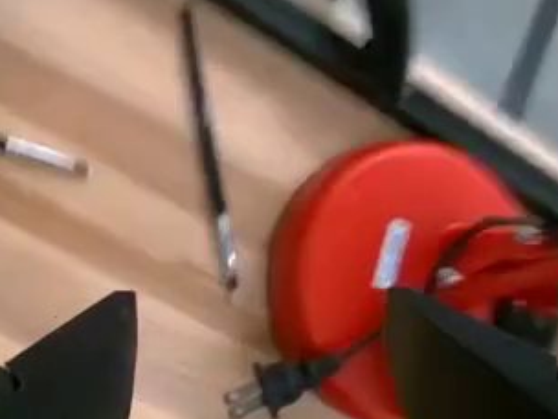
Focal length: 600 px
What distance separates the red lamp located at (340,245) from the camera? about 291 millimeters
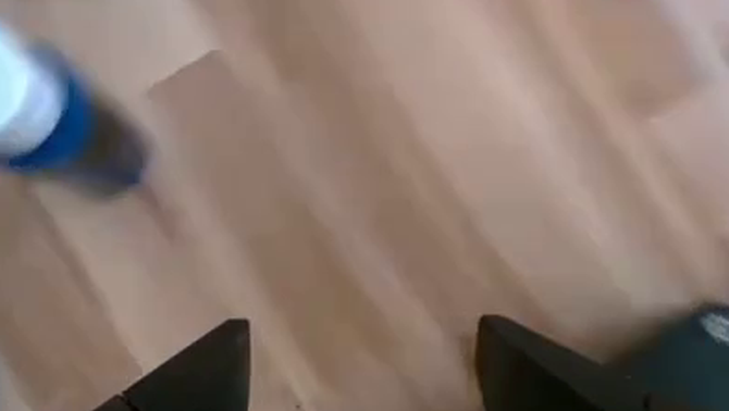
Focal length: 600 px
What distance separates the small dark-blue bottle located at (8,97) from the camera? about 126 millimeters
